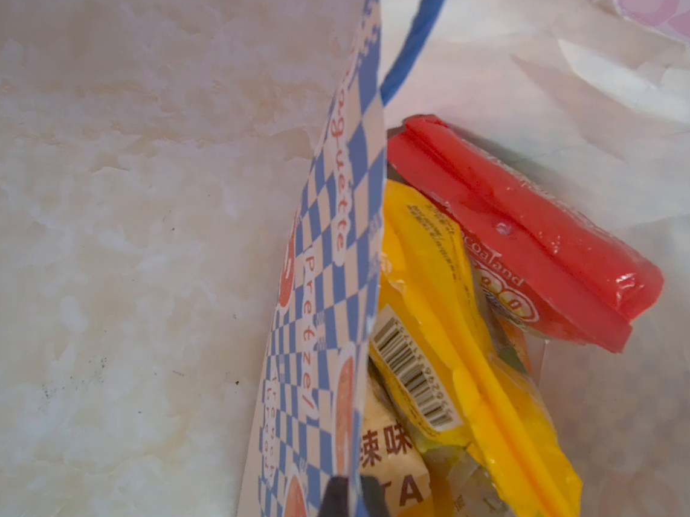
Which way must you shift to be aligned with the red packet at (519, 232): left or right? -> Right.
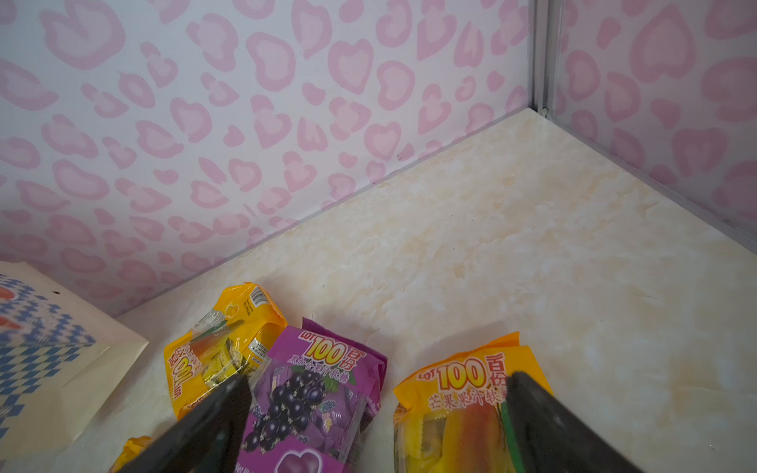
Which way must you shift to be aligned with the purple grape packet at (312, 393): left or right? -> Left.
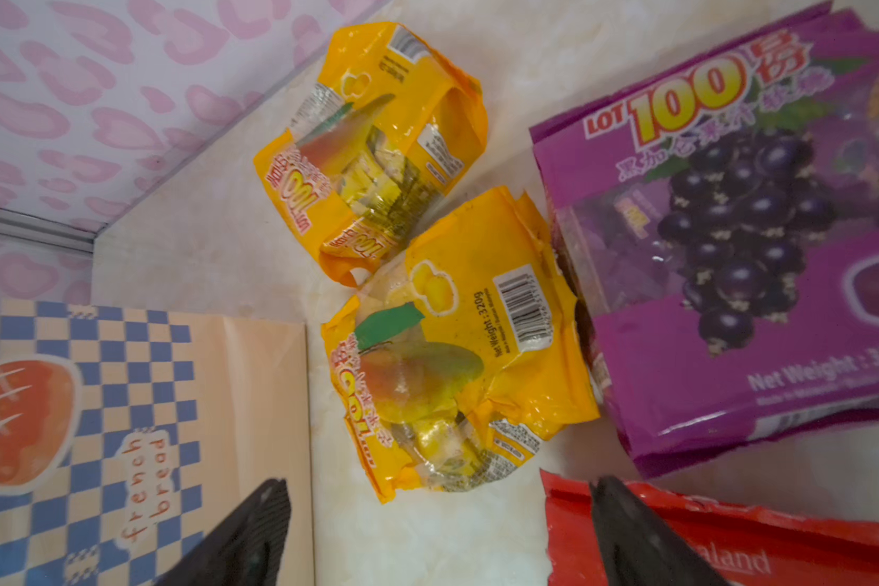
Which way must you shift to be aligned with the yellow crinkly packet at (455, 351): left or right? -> Right.
